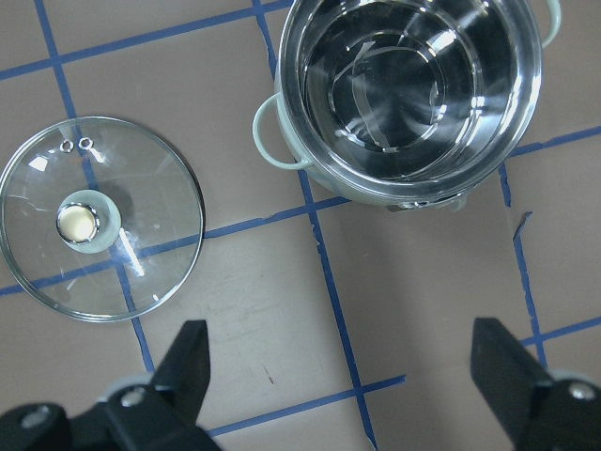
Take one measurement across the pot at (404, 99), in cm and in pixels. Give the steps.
Physical size ≈ 24.8 cm
Opposite edges: (262, 104), (535, 104)
Size in pixels = 535 - 262 = 273 px
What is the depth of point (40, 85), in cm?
49.8
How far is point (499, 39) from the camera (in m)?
0.418
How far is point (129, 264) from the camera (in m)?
0.522
